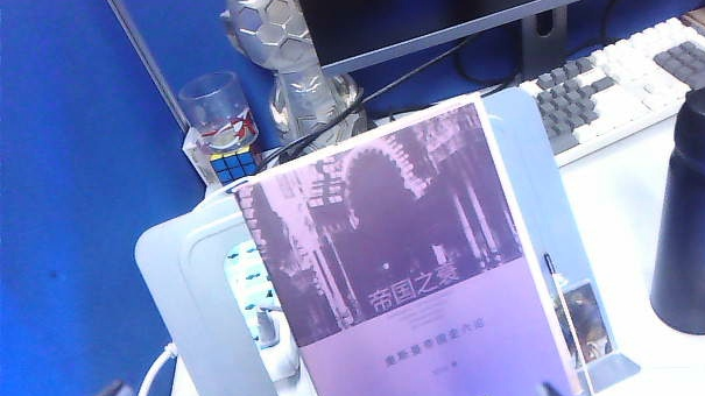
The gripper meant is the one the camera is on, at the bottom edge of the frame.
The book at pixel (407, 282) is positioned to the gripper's right.
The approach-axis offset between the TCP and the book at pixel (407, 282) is 0.18 m.
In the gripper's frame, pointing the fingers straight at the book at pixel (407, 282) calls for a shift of 0.02 m right and 0.13 m down.
